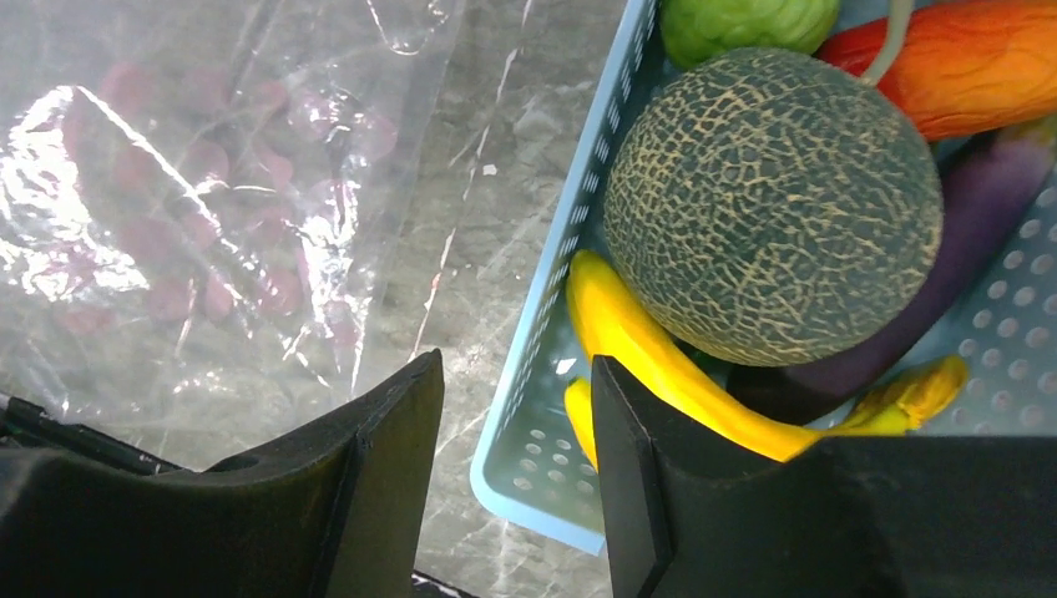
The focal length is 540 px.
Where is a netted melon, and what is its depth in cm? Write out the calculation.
Position in the image: (775, 202)
Edge pixels: (658, 95), (885, 322)
Apparent size = √((885 − 658)² + (322 − 95)²) = 321 px
True size ≈ 10.7 cm
Depth = focal length × true size / apparent size = 540 × 10.7 / 321 = 18.0 cm
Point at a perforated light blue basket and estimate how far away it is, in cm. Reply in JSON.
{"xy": [534, 479], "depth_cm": 25.2}
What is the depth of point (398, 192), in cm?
30.4
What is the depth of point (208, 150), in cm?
31.5
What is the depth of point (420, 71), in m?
0.29
